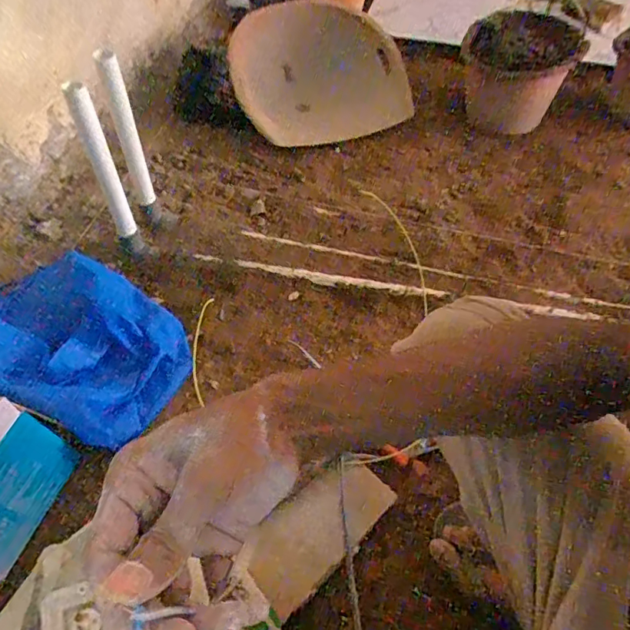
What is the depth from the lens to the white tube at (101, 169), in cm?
79.4
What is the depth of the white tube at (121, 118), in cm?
83.0
